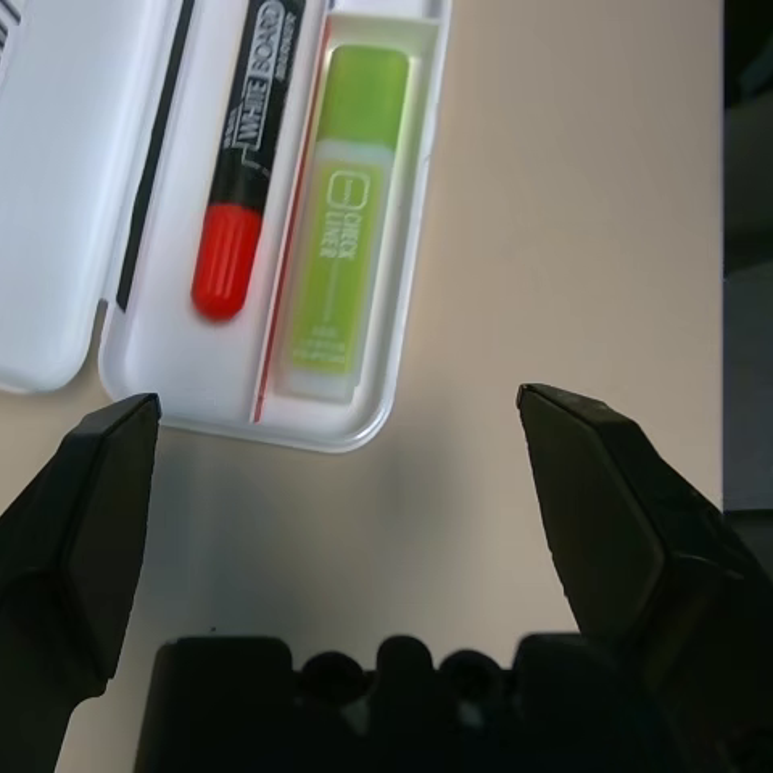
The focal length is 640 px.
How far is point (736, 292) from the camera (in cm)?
98.2
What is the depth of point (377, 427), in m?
0.188
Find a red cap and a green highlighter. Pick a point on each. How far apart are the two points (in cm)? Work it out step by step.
Red cap: pixel (231, 237), depth ≈ 18.8 cm
Green highlighter: pixel (337, 242), depth ≈ 19.2 cm
Difference across the image ≈ 3.2 cm
Depth difference = 19.2 - 18.8 = 0.4 cm
Total distance = sqrt(difference across the image^2 + depth difference^2) = sqrt(3.2^2 + 0.4^2) = 3.2 cm
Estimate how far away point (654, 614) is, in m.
0.078
